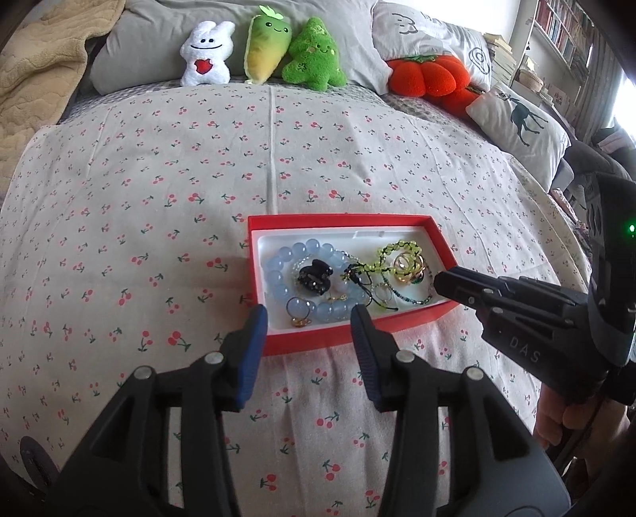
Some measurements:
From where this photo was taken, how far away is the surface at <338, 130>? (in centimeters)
34.7 cm
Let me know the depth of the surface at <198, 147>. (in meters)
0.290 m
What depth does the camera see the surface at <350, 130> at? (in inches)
13.8 in
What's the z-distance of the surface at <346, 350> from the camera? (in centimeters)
18.6 cm
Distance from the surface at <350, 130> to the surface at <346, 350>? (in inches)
12.5 in
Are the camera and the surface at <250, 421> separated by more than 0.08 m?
yes
